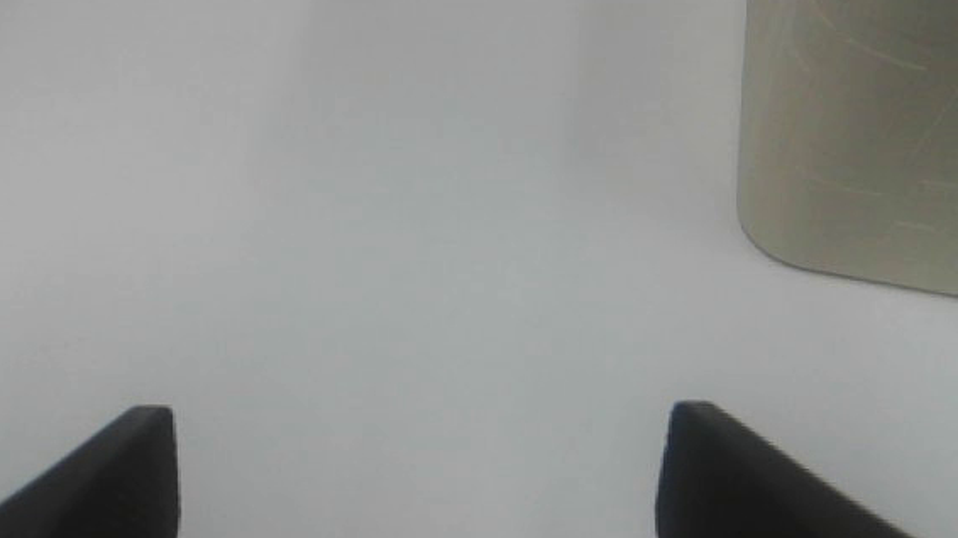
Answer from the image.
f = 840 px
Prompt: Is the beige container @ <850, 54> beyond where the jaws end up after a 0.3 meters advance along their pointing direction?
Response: Nope

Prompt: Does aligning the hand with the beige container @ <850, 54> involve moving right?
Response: Yep

